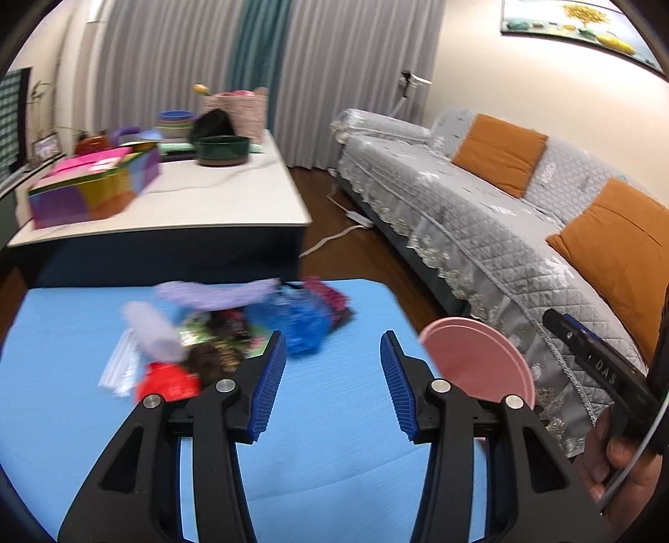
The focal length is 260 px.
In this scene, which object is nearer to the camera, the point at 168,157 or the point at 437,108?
the point at 168,157

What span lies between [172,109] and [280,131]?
37.11 inches

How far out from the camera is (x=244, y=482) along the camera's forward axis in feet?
0.528

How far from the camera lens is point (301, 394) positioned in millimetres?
250

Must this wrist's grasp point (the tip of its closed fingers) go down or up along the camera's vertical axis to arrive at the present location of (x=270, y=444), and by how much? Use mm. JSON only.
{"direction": "down", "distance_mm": 128}

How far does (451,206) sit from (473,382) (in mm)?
530

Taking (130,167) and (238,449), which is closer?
(238,449)

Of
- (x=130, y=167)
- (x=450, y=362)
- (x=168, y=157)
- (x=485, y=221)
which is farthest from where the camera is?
(x=485, y=221)

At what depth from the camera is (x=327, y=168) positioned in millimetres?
2154

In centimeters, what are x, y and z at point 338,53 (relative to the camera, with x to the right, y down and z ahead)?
(2.9, -177.2, 152.1)

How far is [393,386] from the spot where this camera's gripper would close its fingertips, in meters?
0.046

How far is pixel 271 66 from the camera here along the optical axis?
1441 mm

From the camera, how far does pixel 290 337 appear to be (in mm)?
282

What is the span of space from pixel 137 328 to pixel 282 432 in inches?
7.24

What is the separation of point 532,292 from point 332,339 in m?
0.498

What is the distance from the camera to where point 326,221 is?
1316mm

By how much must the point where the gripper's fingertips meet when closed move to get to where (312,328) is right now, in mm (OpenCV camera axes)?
(-25, 29, 160)

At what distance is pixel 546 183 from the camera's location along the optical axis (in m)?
0.886

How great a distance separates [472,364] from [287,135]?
205.3 centimetres

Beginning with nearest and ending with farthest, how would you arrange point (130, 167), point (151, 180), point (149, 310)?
point (149, 310), point (130, 167), point (151, 180)

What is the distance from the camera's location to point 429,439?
6.2 centimetres

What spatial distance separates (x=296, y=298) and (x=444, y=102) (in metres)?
2.230

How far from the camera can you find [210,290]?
0.269 meters

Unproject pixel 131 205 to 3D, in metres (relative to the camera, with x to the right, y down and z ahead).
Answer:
(-0.327, -0.107, 0.309)

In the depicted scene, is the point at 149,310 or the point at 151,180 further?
the point at 151,180

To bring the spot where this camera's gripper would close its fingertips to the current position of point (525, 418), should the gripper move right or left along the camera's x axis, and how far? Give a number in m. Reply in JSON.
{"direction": "right", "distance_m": 0.058}

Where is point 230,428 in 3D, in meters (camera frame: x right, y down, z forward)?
(-0.030, 0.045, 0.060)
